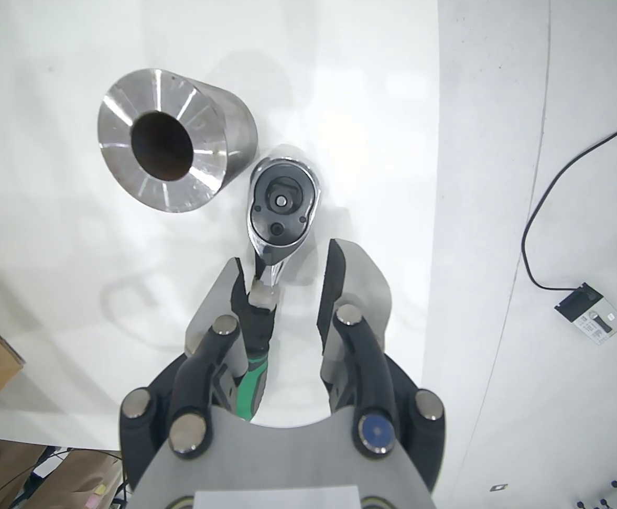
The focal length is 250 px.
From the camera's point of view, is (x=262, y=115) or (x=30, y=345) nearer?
(x=262, y=115)

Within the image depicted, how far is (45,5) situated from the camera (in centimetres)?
8.2

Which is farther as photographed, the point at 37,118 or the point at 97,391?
the point at 97,391

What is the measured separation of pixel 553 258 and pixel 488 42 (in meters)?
0.652

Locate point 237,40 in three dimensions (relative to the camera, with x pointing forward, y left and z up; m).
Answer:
(0.094, 0.028, 0.085)

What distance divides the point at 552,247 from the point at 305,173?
99.7cm

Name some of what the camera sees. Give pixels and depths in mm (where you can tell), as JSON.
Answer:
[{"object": "stubby metal cylinder", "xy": [175, 140]}, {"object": "green-handled ratchet wrench", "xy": [282, 203], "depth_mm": 105}]

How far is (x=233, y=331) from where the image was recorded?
0.082 m

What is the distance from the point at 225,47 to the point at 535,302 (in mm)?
1132

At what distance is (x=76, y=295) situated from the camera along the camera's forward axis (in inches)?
6.41

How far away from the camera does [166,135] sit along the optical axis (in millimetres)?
76

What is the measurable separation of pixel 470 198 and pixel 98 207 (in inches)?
31.73

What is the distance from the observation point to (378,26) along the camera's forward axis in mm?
93

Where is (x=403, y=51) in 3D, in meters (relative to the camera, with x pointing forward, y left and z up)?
(0.098, -0.038, 0.081)

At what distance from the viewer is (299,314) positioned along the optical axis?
169 mm

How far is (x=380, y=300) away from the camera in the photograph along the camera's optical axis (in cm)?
9.4

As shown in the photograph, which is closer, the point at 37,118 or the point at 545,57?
the point at 37,118

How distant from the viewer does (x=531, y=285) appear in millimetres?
829
